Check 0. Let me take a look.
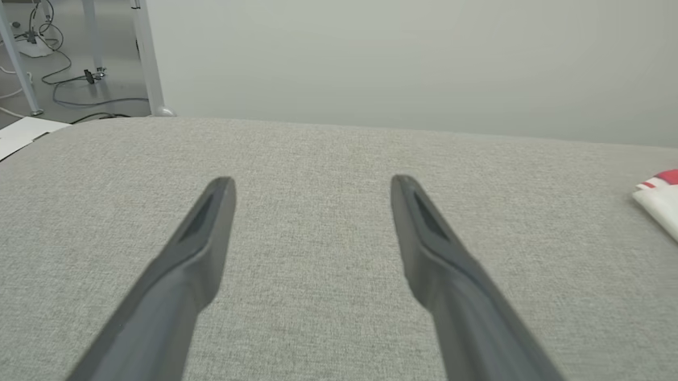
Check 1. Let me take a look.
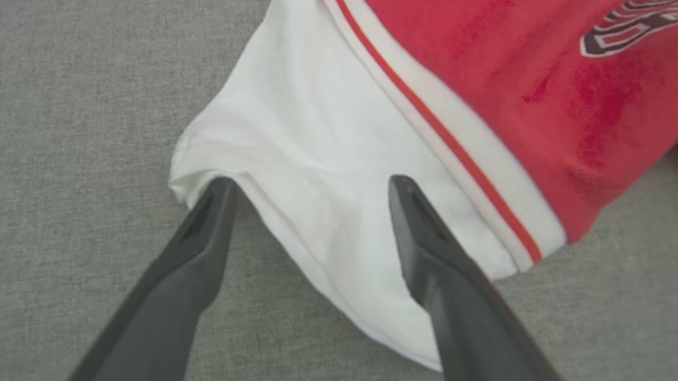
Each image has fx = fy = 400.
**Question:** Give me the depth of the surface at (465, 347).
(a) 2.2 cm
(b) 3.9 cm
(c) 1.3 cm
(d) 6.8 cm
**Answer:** d

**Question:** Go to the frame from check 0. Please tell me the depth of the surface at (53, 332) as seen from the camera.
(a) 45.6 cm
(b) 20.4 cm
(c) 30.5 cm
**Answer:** b

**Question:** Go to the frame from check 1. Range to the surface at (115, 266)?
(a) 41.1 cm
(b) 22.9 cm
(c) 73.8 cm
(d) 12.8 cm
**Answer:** d

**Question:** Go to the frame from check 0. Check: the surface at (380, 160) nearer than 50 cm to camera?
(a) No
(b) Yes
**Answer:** b

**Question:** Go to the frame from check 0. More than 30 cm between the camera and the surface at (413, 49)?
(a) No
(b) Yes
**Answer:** b

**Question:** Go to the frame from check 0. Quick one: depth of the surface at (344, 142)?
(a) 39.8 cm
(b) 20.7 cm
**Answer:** a

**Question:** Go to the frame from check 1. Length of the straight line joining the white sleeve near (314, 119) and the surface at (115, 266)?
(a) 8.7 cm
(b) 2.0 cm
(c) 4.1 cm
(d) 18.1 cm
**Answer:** a

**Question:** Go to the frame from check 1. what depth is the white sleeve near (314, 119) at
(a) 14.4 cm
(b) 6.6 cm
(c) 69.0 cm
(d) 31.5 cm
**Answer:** a

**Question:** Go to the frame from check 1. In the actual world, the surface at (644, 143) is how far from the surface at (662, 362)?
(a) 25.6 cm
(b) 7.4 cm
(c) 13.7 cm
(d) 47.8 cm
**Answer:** b

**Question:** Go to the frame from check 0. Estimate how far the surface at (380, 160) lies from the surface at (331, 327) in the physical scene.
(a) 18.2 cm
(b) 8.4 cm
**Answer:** a

